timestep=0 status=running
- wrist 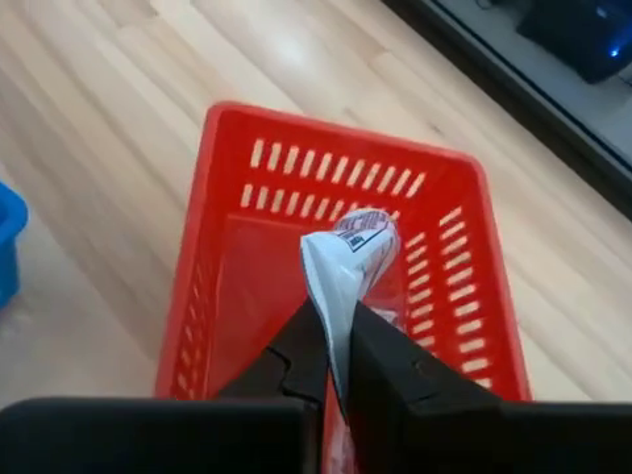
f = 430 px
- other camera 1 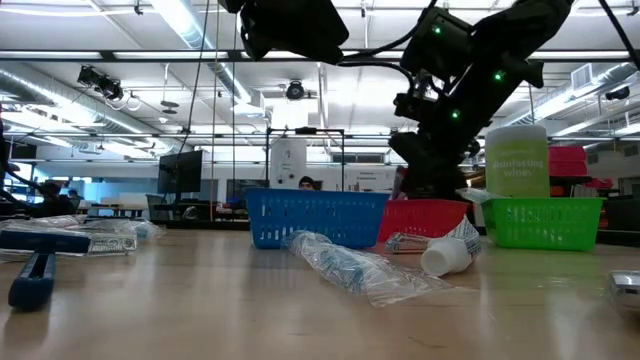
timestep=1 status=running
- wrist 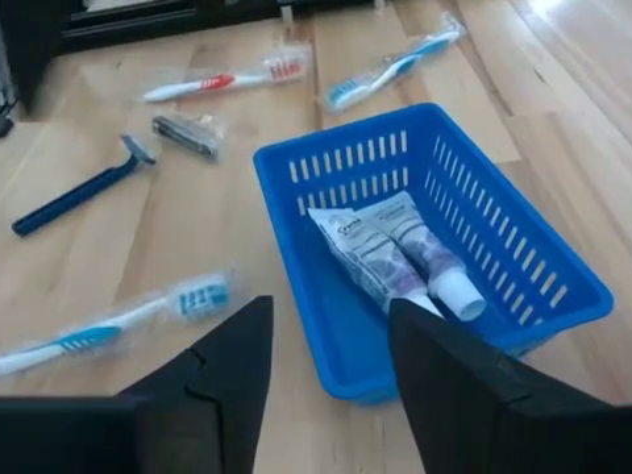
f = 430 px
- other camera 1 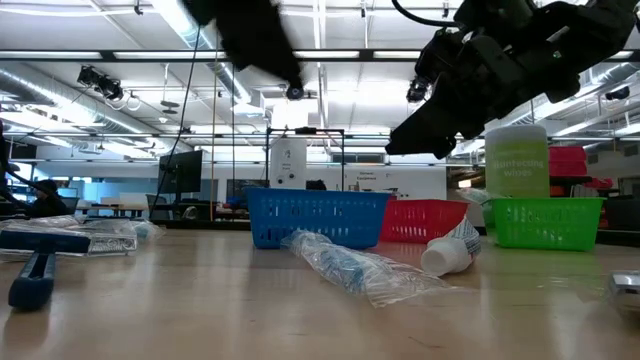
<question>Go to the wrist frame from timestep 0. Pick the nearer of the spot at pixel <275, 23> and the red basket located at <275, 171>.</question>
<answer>the red basket located at <275, 171></answer>
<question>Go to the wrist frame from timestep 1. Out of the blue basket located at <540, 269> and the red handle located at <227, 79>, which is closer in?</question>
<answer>the blue basket</answer>
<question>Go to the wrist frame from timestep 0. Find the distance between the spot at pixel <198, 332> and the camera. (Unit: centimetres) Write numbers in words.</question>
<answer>fourteen centimetres</answer>
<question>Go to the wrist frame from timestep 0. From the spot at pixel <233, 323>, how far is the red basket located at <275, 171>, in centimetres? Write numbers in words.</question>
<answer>six centimetres</answer>
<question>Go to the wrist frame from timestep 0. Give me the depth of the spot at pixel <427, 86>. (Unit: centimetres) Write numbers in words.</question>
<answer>twenty-eight centimetres</answer>
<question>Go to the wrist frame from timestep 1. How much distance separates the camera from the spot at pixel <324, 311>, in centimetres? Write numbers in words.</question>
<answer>twenty-three centimetres</answer>
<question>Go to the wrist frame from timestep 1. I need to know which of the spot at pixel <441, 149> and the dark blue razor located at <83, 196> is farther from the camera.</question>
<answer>the dark blue razor located at <83, 196></answer>
